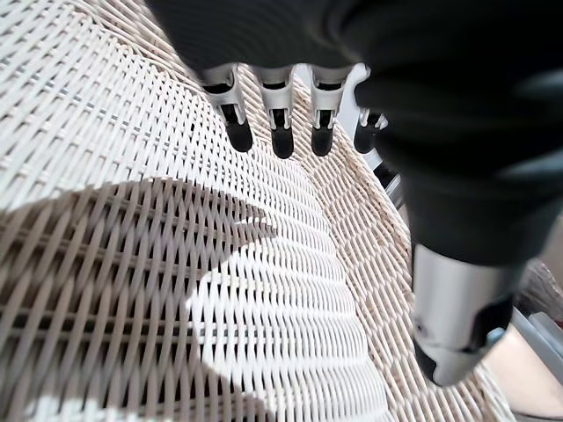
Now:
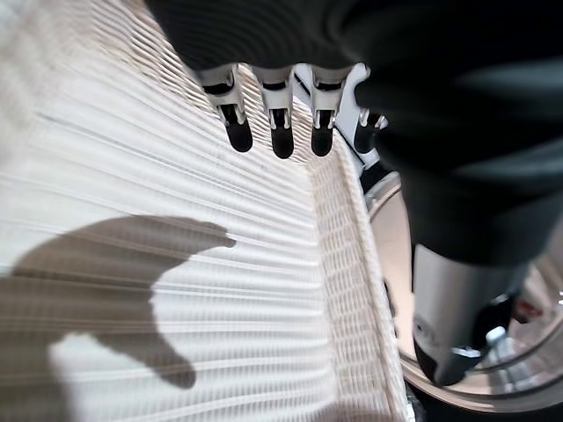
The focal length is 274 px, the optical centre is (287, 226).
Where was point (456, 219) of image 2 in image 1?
on the gripper
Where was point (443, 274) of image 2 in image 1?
on the gripper
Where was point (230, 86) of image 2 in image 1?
on the gripper
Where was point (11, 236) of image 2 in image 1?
out of view
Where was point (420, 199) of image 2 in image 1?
on the gripper
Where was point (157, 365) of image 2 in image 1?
out of view
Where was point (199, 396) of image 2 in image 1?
out of view
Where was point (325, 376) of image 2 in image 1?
out of view
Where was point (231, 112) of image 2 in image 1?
on the gripper
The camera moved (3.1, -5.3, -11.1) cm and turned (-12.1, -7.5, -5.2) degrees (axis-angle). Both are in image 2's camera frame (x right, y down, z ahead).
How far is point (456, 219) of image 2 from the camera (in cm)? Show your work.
Same point in image 1: it moves with the camera, so can't triangulate
Depth ≈ 5.6 cm
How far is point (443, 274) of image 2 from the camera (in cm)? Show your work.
Same point in image 1: it moves with the camera, so can't triangulate
Depth ≈ 6.5 cm
